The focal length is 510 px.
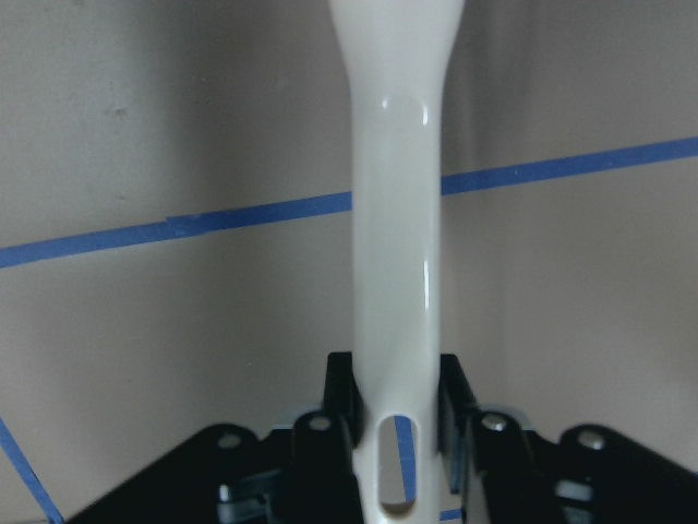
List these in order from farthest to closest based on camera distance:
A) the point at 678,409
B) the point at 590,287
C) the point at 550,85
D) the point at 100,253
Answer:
the point at 678,409 → the point at 590,287 → the point at 100,253 → the point at 550,85

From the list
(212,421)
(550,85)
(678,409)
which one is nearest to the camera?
(550,85)

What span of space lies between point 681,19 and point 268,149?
7.74 inches

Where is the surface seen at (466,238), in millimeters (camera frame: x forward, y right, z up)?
(271, 58, 11)

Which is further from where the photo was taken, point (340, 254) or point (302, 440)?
point (340, 254)

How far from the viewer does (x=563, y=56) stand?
23.2 centimetres

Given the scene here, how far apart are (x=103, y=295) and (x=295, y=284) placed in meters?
0.102

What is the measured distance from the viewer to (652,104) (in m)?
0.245

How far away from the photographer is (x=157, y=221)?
0.835ft

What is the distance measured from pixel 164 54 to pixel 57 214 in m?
0.097

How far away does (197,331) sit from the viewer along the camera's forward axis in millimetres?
285

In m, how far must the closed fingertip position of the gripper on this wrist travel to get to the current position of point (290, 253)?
0.125

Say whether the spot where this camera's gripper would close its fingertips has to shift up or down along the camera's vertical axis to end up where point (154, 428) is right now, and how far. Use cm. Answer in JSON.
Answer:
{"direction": "down", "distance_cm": 6.5}

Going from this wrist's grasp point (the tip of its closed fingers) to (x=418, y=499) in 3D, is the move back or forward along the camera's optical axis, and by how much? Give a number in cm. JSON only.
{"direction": "back", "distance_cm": 2.0}

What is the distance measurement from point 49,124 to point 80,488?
237 millimetres

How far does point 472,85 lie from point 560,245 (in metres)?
0.101

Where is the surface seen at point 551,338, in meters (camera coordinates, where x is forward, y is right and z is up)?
(0.304, 0.116, -0.047)

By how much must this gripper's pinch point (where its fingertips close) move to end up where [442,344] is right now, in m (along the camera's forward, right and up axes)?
(0.141, 0.038, -0.011)

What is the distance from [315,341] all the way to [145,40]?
173 millimetres

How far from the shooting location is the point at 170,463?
96 millimetres

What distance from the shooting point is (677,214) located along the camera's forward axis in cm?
27.3

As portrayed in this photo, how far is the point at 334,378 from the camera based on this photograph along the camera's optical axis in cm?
13.6

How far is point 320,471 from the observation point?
0.090 meters

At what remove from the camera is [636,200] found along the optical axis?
26.8 cm

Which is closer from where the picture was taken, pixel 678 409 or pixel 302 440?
pixel 302 440

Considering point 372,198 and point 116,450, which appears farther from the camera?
point 116,450

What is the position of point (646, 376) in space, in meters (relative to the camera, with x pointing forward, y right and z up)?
(0.323, 0.183, -0.074)
